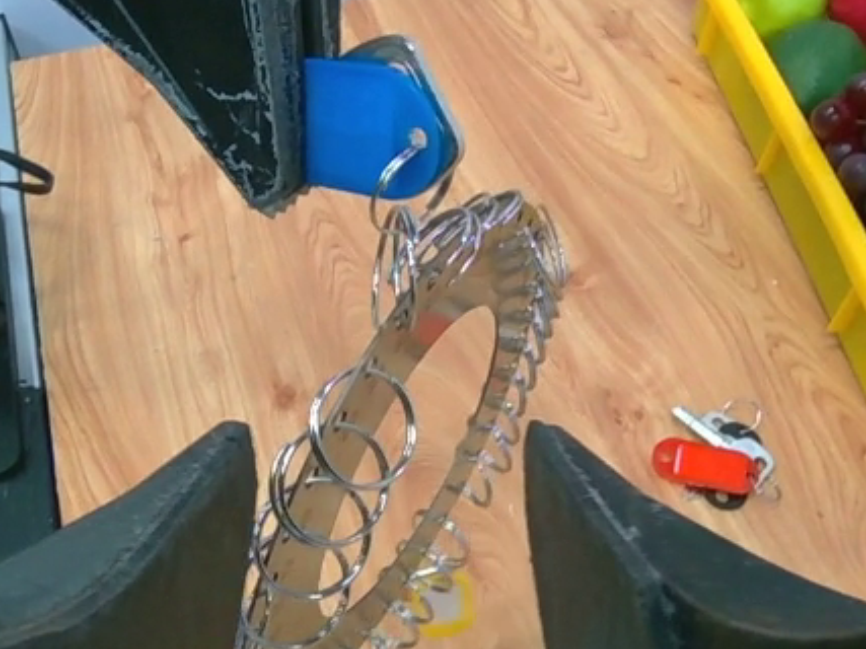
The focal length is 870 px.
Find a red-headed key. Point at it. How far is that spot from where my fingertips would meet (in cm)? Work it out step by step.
Where the fingertips would meet: at (359, 445), depth ~ 14.9 cm
Red-headed key: at (710, 467), depth ~ 40.7 cm
Ahead = object depth - fingertip depth = 40.7 - 14.9 = 25.8 cm
Right of the fingertips ~ 15.4 cm
Down from the fingertips ~ 4.2 cm
Total distance = sqrt(ahead**2 + right**2 + down**2) = sqrt(25.8**2 + 15.4**2 + 4.2**2) = 30.3 cm
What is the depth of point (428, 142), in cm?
13.5
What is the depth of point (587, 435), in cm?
42.9
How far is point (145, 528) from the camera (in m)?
0.096
